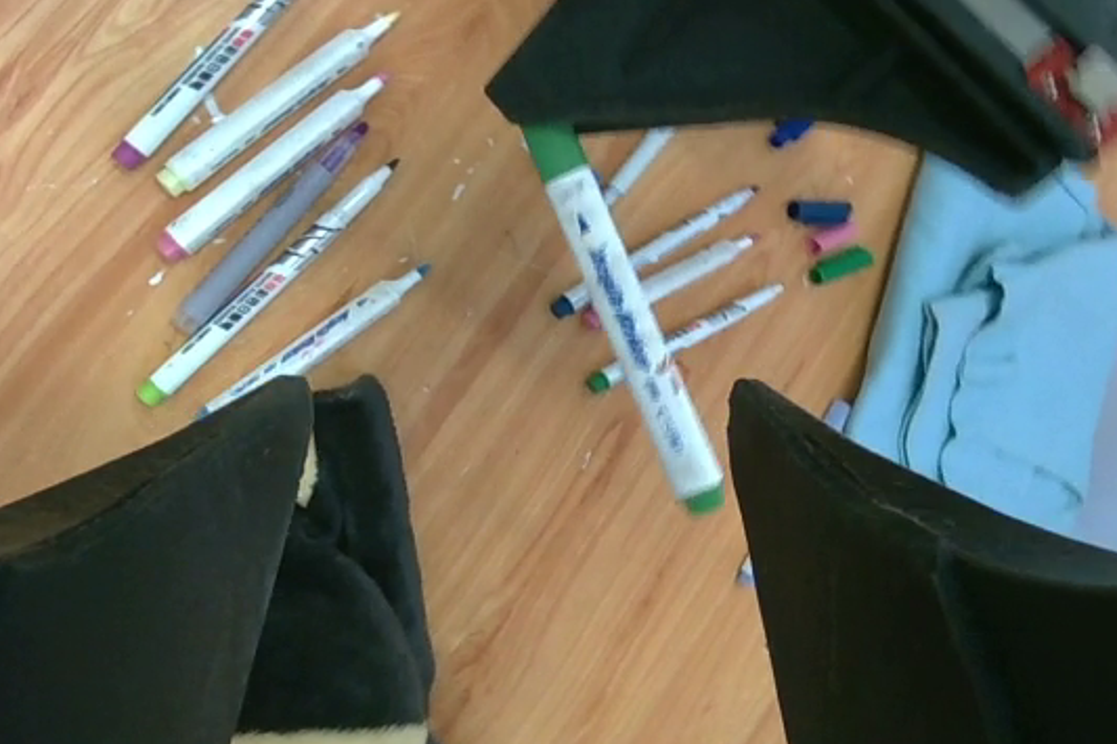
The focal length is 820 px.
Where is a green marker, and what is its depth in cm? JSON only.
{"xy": [573, 191], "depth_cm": 20.4}
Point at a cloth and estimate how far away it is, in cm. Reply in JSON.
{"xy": [998, 340], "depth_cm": 50.6}
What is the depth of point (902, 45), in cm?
15.5
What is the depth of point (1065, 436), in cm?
55.9
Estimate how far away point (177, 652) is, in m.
0.095
